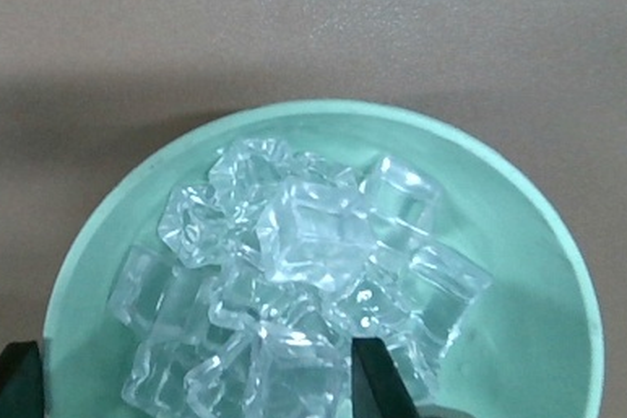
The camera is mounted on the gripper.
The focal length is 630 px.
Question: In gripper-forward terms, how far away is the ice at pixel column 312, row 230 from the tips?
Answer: 1.5 cm

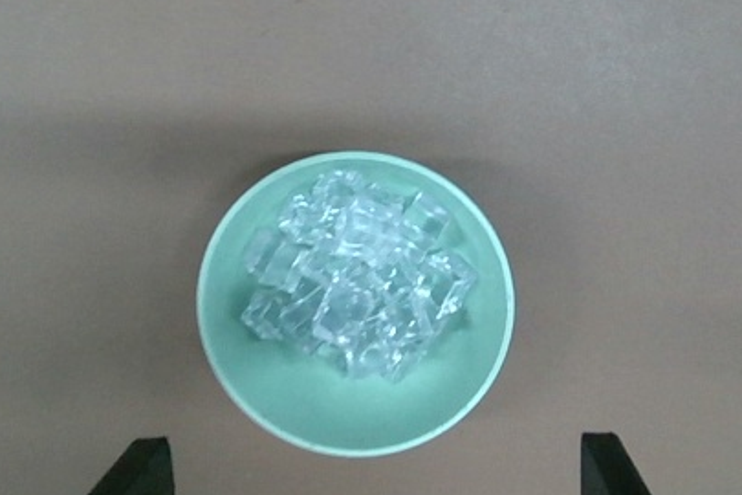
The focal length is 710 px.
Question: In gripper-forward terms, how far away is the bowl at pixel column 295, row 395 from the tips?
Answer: 15.5 cm

